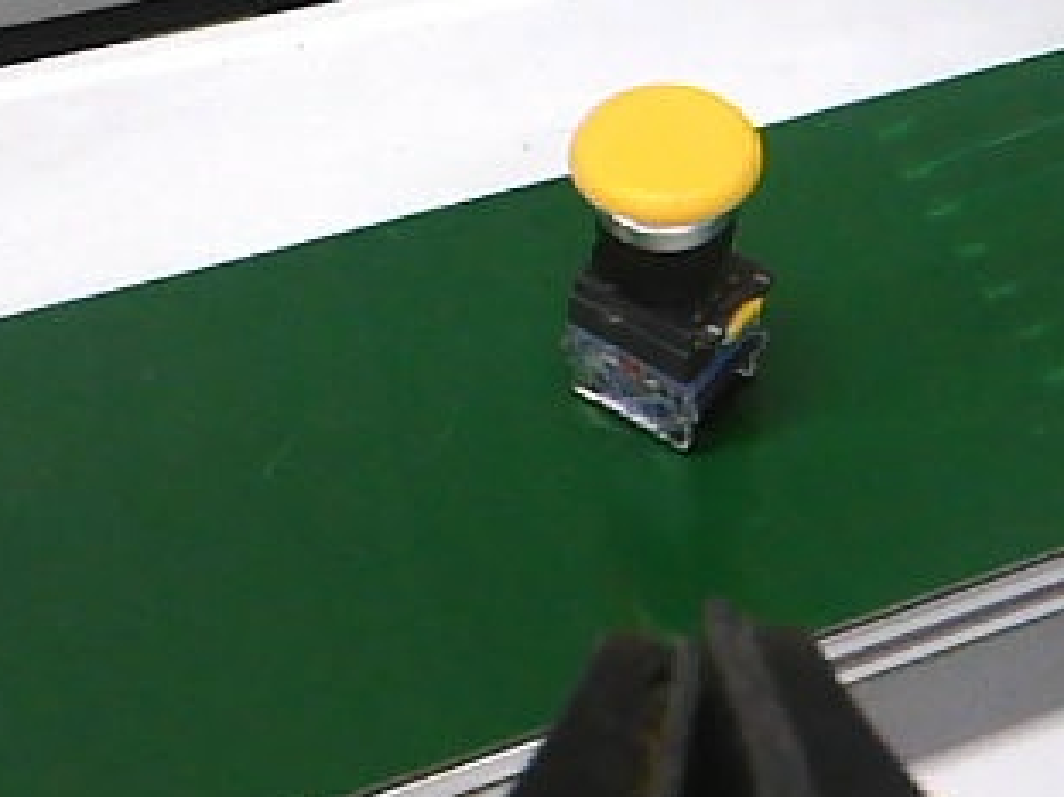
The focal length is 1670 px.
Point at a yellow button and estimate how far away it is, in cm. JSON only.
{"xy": [668, 159], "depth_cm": 31.0}
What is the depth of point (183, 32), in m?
0.574
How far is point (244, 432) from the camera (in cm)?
37.5
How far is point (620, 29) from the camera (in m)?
0.578
